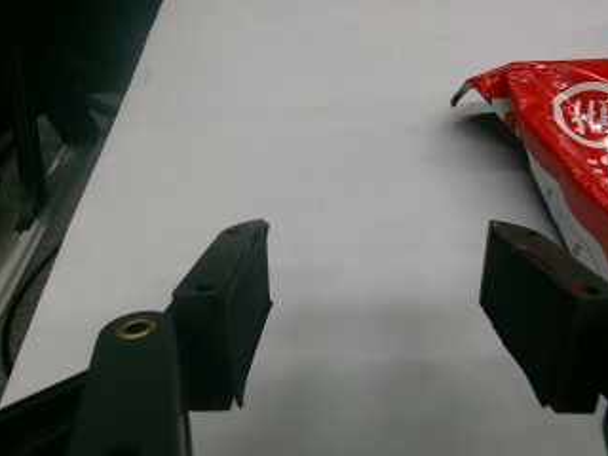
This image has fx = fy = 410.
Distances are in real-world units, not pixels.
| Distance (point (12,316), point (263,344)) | 38 inches |
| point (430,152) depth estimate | 7 inches |
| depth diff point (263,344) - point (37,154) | -39 inches |
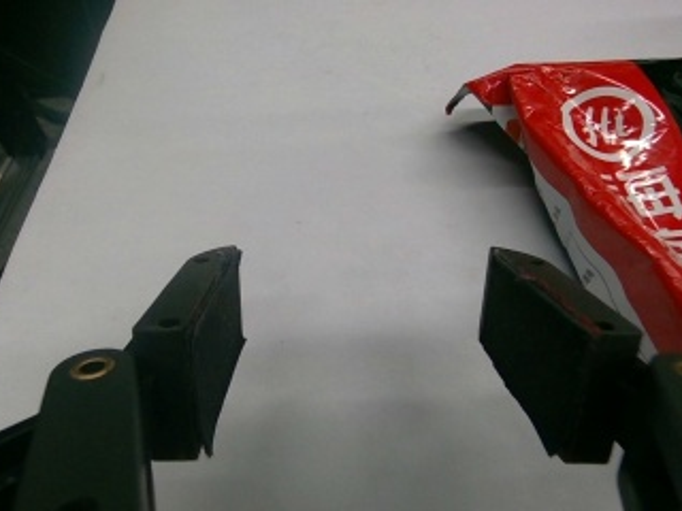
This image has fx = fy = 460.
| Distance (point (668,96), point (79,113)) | 9 inches |
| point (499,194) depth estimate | 6 inches |
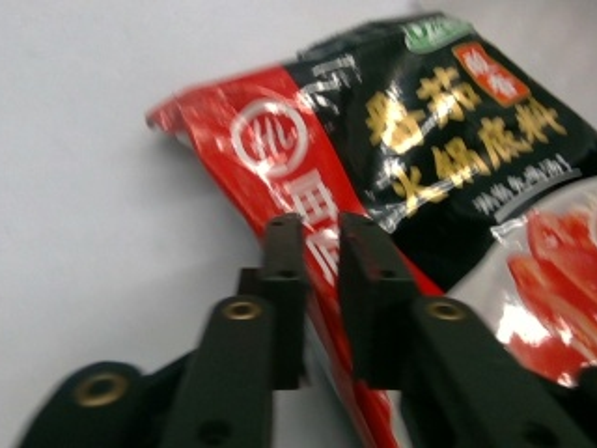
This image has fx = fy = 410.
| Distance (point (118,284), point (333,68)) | 4 inches |
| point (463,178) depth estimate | 5 inches |
